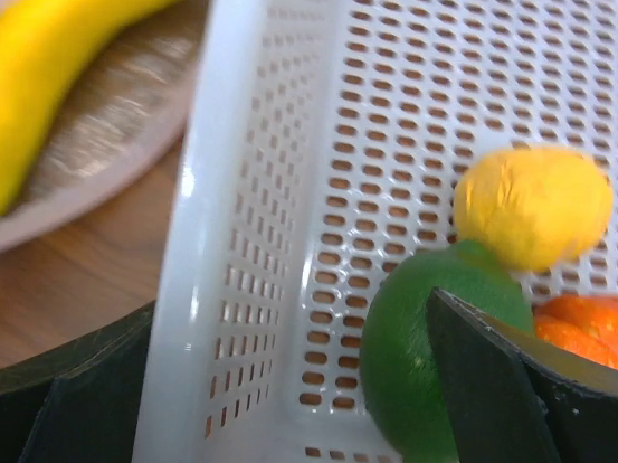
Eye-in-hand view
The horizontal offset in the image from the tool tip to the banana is 13.0 cm to the left.
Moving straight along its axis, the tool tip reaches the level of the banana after 9.5 cm.
